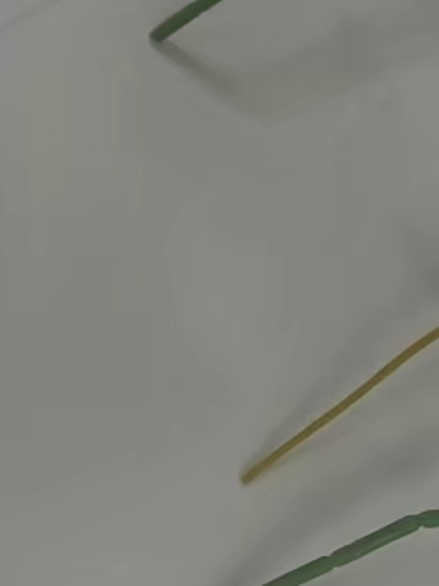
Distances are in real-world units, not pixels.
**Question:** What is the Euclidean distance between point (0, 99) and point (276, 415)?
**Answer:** 17.9 centimetres

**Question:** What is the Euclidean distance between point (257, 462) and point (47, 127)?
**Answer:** 16.3 centimetres

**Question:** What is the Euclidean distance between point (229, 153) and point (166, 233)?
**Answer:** 4.0 centimetres

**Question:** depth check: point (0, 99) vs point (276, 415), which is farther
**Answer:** point (0, 99)

